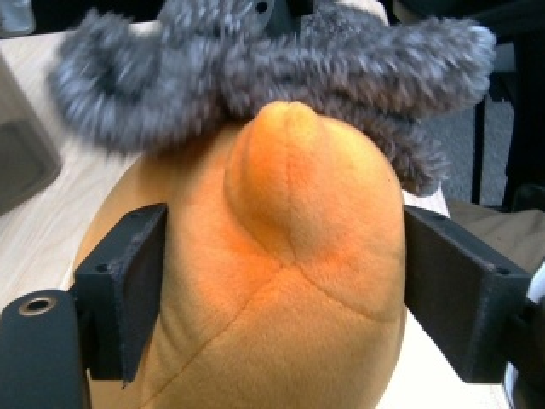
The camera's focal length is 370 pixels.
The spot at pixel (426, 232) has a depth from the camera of 86 mm.
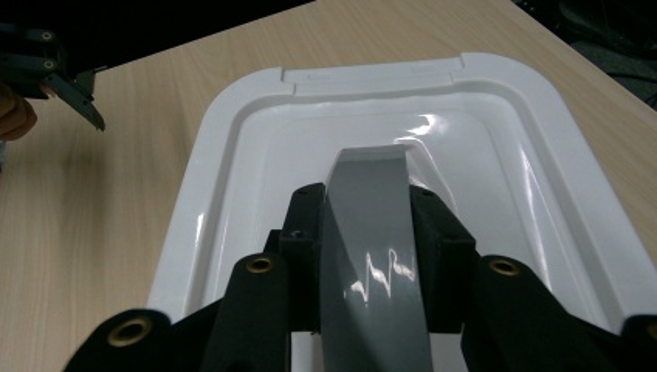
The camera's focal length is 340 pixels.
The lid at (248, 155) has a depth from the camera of 167 mm.
